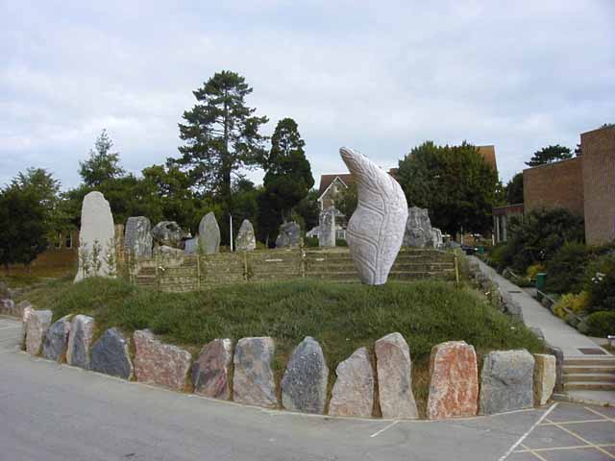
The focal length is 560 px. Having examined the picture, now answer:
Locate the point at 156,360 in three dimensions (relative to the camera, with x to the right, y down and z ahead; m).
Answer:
(-2.23, 1.92, 8.19)

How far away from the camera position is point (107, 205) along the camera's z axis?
17078 millimetres

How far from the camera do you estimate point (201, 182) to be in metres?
42.2

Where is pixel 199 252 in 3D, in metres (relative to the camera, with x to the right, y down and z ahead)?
(-3.85, 0.77, 19.84)

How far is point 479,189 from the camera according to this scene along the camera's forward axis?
141ft

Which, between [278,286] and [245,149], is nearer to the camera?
[278,286]

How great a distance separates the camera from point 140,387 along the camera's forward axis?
8.07m

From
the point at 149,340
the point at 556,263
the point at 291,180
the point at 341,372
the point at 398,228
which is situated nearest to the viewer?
the point at 341,372

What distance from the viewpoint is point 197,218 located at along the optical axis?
122ft

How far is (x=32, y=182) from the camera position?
119 ft

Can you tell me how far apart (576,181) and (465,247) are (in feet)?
50.4

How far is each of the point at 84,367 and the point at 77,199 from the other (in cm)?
2978

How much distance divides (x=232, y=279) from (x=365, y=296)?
874 cm

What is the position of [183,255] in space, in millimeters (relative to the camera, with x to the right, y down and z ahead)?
(-4335, 887, 19391)

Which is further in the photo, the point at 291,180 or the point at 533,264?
the point at 291,180

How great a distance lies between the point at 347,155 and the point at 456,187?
34943 millimetres

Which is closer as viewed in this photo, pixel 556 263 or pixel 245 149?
pixel 556 263

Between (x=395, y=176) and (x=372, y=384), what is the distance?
132 ft

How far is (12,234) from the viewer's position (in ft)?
78.3

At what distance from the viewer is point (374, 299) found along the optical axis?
27.6 ft

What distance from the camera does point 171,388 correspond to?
7.95 meters

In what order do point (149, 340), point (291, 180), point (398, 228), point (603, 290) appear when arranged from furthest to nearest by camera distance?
1. point (291, 180)
2. point (603, 290)
3. point (398, 228)
4. point (149, 340)

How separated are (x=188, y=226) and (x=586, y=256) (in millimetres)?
26773
